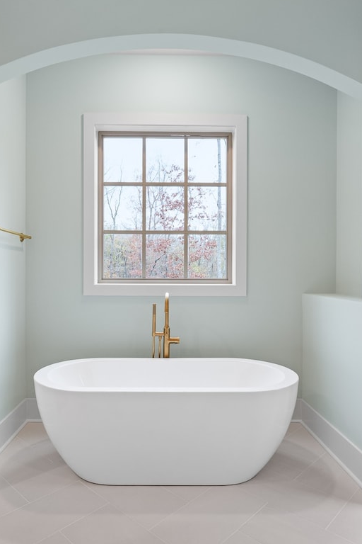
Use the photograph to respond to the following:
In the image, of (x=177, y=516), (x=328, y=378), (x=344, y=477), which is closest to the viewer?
(x=177, y=516)

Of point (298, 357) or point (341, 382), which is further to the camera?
point (298, 357)

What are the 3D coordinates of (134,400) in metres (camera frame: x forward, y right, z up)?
(1.91, -0.22, -0.61)

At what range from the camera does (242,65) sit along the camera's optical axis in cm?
291

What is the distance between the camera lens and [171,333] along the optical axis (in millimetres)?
2909

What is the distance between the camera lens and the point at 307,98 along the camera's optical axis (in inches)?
116

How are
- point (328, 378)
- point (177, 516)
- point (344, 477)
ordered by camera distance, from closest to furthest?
point (177, 516) → point (344, 477) → point (328, 378)

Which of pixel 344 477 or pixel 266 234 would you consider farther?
pixel 266 234

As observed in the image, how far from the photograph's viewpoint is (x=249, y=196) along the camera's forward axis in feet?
9.66

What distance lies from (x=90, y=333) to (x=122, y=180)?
3.77ft

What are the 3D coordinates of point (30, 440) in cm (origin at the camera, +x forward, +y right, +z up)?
(255, -96, -108)

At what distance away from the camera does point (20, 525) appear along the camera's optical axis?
1.70 meters

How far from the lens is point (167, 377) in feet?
8.80

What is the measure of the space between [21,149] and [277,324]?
2191 millimetres

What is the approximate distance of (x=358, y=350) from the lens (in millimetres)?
2218

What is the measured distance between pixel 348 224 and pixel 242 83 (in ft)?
4.10

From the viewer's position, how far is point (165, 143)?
3.03 metres

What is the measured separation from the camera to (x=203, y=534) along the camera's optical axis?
1.68 metres

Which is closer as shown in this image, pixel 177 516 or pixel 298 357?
pixel 177 516

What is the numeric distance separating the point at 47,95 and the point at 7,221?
0.99m

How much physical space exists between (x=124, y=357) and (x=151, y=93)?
190 centimetres

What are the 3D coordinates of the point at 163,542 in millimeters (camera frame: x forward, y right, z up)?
(1623, -70, -1085)

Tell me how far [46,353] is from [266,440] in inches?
65.7
